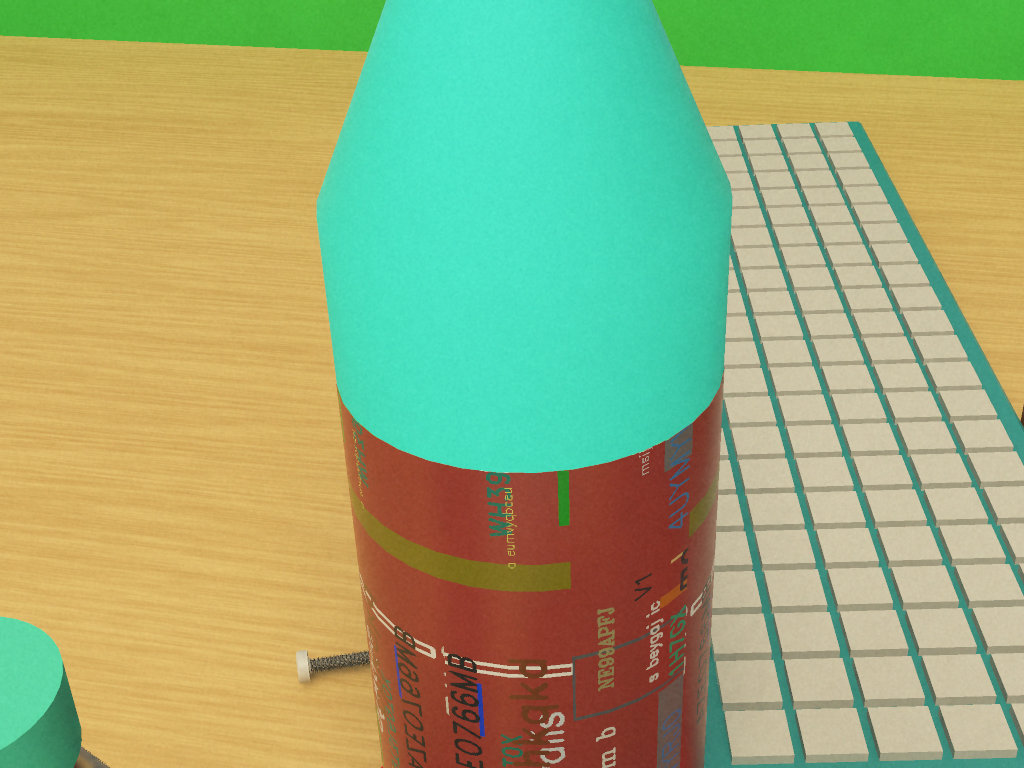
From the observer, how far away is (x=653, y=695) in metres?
0.290

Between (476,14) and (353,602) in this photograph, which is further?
(353,602)

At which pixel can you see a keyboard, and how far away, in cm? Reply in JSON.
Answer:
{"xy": [857, 482], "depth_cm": 47.0}

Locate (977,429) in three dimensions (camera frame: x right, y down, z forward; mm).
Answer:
(158, 15, 487)

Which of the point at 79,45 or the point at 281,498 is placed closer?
the point at 281,498

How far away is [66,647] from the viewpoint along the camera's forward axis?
0.441 meters

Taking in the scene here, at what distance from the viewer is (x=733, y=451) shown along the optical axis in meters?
0.487

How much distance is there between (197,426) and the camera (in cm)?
54.2

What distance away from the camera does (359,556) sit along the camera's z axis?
0.295m

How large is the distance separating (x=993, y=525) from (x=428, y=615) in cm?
24.0

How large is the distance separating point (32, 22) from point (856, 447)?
2.194 feet

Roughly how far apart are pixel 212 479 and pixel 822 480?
213mm

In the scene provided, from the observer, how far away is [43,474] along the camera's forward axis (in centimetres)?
51.9

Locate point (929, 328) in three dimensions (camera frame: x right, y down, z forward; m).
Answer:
(0.159, -0.021, 0.545)

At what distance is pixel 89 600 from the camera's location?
45.9 cm

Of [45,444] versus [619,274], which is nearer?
[619,274]

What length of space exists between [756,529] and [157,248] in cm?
34.5

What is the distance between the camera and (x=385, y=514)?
0.271 meters
